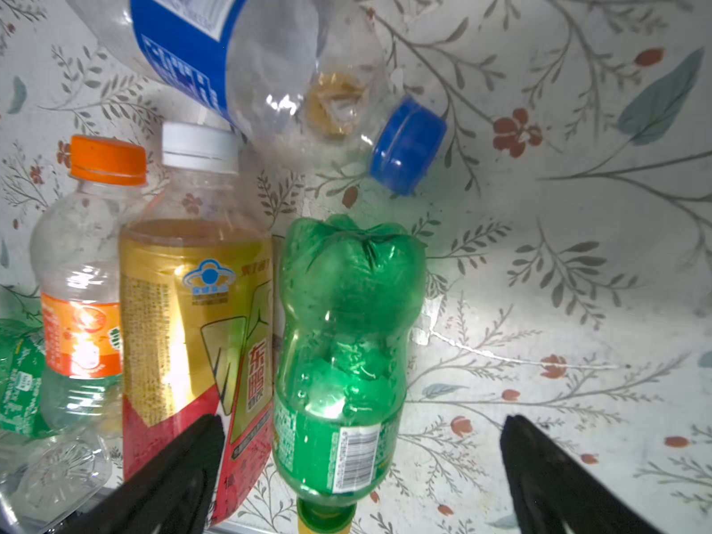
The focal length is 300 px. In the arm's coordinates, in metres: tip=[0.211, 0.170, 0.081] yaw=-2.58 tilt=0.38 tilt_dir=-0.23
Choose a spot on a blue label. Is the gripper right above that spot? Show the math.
Blue label: pixel (184, 30)
Going straight down, the gripper lands at: (383, 390)
Offset right in the picture ≈ -0.067 m
Offset up in the picture ≈ 0.119 m
Picture right, in the arm's axes = (cos(yaw), sin(yaw)) = (cos(-2.58), sin(-2.58)) = (-0.846, -0.533)
Picture up, in the arm's axes = (-sin(yaw), cos(yaw)) = (0.533, -0.846)
Move = offset right × picture right + offset up × picture up = -0.067 × (-0.846, -0.533) + 0.119 × (0.533, -0.846) = (0.120, -0.065) m
Target = tip + move = (0.211, 0.170) + (0.120, -0.065) = (0.331, 0.105) m
Length of the move = √(0.120² + (-0.065)²) = 0.136 m
Lined up (within 0.02 m)? 0.136 ≥ 0.02, so no
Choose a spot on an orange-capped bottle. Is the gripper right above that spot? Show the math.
Orange-capped bottle: pixel (77, 230)
Going straight down, the gripper lands at: (383, 390)
Offset right in the picture ≈ -0.156 m
Offset up in the picture ≈ 0.052 m
Picture right, in the arm's axes = (cos(yaw), sin(yaw)) = (cos(-2.58), sin(-2.58)) = (-0.846, -0.533)
Picture up, in the arm's axes = (-sin(yaw), cos(yaw)) = (0.533, -0.846)
Move = offset right × picture right + offset up × picture up = -0.156 × (-0.846, -0.533) + 0.052 × (0.533, -0.846) = (0.160, 0.039) m
Target = tip + move = (0.211, 0.170) + (0.160, 0.039) = (0.371, 0.209) m
Length of the move = √(0.160² + 0.039²) = 0.165 m
Lined up (within 0.02 m)? 0.165 ≥ 0.02, so no
